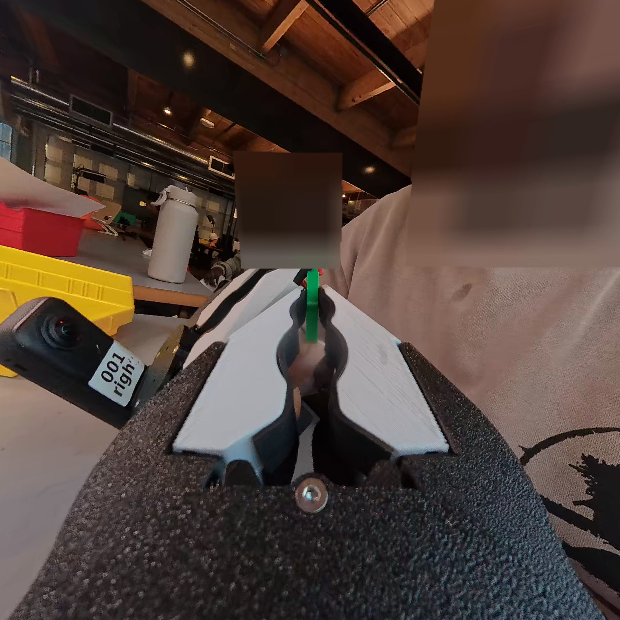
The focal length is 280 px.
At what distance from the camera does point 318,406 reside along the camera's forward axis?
0.42m

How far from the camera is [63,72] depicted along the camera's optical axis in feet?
15.25

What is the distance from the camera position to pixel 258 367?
86mm

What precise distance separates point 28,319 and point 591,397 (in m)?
0.35

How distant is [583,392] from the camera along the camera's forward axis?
18.6 centimetres

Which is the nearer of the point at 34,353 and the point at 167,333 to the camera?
the point at 34,353

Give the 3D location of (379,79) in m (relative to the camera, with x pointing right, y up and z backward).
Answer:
(0.859, 2.791, -3.458)

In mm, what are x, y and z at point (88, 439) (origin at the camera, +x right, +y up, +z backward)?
(-202, -119, -257)

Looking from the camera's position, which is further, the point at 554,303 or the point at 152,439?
the point at 554,303

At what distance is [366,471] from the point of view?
70 mm

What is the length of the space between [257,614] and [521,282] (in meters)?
0.28

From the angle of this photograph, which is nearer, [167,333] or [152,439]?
[152,439]

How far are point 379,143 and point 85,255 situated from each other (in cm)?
510.8

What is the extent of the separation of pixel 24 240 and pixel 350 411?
79.9 centimetres

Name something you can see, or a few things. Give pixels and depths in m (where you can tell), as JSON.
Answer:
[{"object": "grey table", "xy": [38, 453], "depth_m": 0.230}, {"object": "yellow bin", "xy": [38, 291]}, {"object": "red bin", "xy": [35, 230], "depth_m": 0.605}, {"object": "white bottle", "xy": [173, 234], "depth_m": 0.732}, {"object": "beige sweatshirt", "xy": [523, 363], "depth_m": 0.215}]

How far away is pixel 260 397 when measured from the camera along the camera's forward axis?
7.6 cm

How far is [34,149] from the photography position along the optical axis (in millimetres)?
5047

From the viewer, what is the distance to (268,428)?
0.07m
